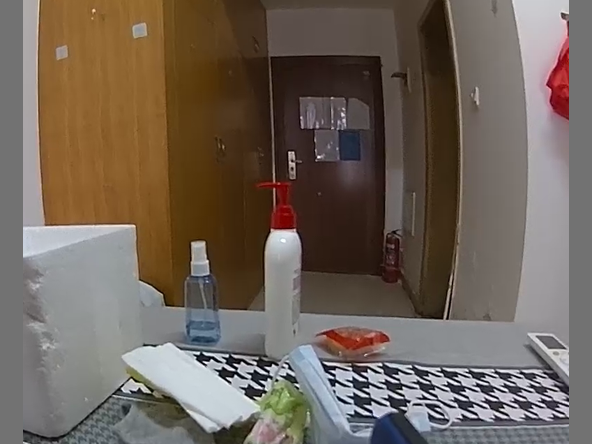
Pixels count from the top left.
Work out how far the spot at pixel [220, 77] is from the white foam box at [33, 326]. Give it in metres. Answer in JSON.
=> {"answer_m": 2.16}
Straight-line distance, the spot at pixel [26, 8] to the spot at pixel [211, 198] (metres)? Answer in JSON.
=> {"answer_m": 1.27}
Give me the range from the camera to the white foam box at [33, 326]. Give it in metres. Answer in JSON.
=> {"answer_m": 0.27}
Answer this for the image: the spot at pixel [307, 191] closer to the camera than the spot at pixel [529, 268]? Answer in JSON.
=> {"answer": false}
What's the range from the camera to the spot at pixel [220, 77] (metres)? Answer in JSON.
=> {"answer_m": 2.24}
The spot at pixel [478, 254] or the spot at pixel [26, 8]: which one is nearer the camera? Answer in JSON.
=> {"answer": "spot at pixel [26, 8]"}
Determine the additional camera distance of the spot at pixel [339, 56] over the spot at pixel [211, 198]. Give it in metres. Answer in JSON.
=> {"answer_m": 1.78}
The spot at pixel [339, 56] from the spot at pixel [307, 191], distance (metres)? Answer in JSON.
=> {"answer_m": 1.34}
